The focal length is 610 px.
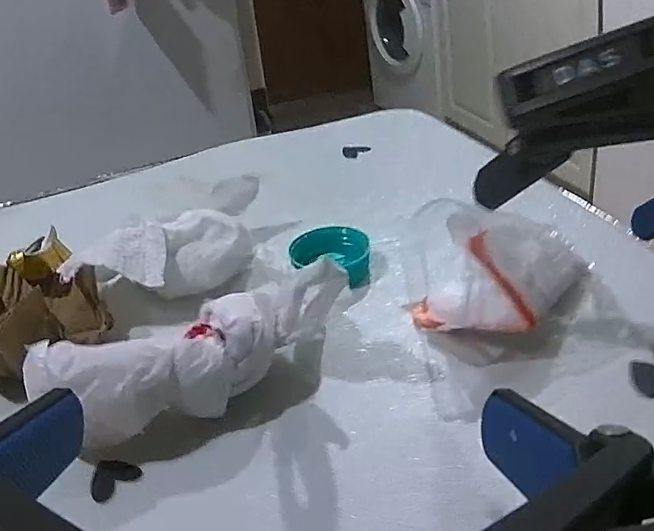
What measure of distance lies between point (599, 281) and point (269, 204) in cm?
25.1

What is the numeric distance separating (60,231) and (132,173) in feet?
0.353

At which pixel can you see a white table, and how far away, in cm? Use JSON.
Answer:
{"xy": [363, 417], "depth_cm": 27.0}

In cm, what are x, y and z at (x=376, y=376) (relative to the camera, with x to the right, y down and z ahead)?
(2.5, 5.4, 29.2)

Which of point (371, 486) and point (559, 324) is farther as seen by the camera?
point (559, 324)

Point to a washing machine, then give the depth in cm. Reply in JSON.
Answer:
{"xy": [402, 29], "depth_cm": 247.1}

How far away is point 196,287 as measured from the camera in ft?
1.176

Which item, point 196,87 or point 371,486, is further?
point 196,87

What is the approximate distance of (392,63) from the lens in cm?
264.8

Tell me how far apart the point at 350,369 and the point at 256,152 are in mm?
313

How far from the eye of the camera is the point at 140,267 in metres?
0.333

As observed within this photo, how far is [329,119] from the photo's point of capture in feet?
9.487

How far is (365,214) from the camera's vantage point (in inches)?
17.09

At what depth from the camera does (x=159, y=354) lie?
252 millimetres

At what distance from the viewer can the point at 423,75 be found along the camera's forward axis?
2.489 m

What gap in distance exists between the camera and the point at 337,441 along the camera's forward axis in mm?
259

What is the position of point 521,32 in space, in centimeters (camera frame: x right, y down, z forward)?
(65.8, -76.6, 183.3)

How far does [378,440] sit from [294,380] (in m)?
0.057

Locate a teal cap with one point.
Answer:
(334, 248)

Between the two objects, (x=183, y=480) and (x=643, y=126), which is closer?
(x=643, y=126)
